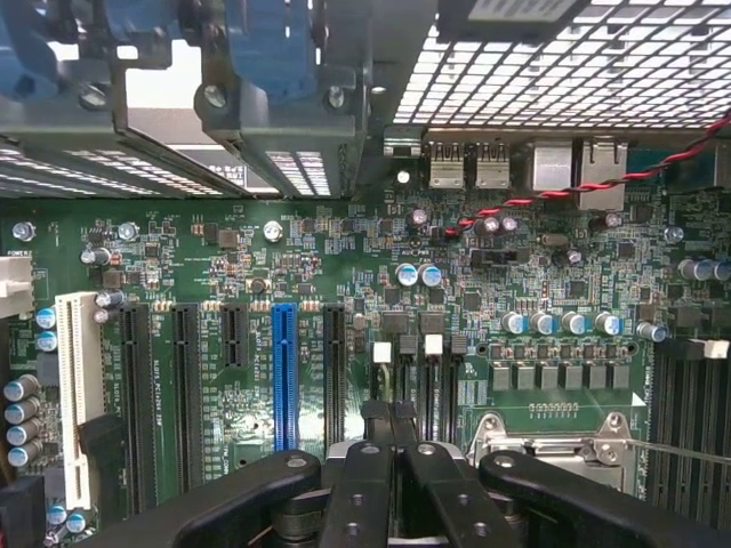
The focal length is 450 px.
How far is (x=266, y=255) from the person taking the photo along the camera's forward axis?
7.36 inches

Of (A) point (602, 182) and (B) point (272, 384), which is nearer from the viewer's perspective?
(A) point (602, 182)

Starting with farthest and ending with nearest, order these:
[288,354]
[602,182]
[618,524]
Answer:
[288,354] → [602,182] → [618,524]

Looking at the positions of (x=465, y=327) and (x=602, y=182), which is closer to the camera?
(x=602, y=182)

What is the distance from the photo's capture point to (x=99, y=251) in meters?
0.178

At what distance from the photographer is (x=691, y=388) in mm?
195

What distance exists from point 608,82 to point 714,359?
151 mm

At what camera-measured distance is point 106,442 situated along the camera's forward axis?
0.172m

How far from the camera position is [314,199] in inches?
7.33

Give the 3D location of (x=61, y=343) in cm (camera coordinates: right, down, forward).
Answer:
(-11.7, 2.4, 17.1)

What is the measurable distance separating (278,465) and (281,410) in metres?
0.089

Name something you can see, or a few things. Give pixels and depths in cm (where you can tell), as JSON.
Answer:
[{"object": "green motherboard", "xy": [227, 262], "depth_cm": 18.7}, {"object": "red-black wire", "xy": [548, 193]}]

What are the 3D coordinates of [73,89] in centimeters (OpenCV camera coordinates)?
(-4.8, -3.2, 7.4)

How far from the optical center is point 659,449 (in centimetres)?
17.7

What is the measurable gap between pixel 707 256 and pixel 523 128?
114mm

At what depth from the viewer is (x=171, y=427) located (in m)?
0.191

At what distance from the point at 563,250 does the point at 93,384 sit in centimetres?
20.1

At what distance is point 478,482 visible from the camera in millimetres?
91
